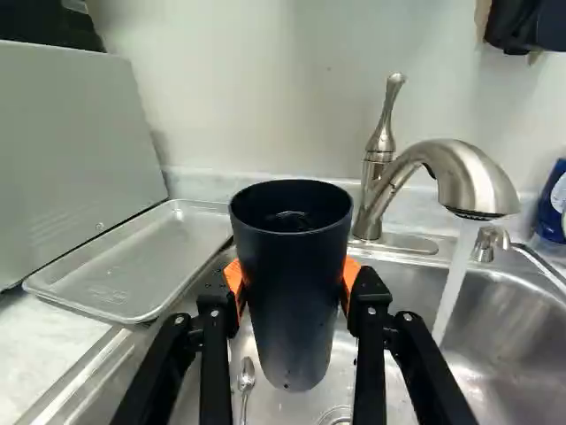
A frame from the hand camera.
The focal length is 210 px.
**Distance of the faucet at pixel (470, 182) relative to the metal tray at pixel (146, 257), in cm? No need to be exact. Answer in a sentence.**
Between the metal tray at pixel (146, 257) and the faucet at pixel (470, 182), the distance is 47 centimeters.

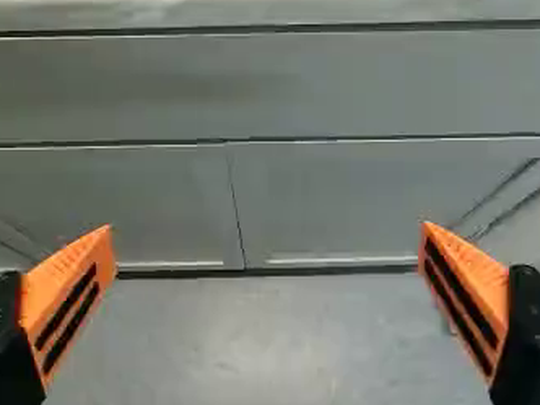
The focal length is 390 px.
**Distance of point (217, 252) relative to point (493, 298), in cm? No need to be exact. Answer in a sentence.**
Between point (493, 298) and point (217, 252), the distance is 79 centimeters.

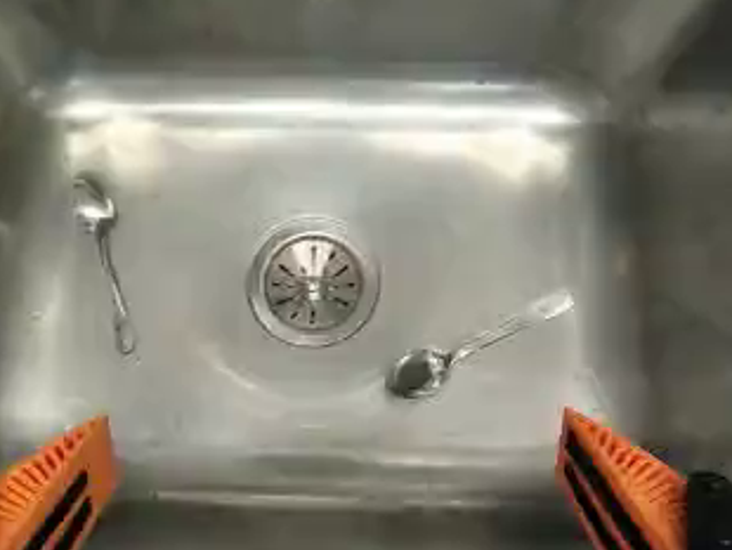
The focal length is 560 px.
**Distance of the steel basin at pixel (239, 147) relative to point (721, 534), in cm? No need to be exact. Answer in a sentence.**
Between point (721, 534) and the steel basin at pixel (239, 147), the distance is 46 centimeters.

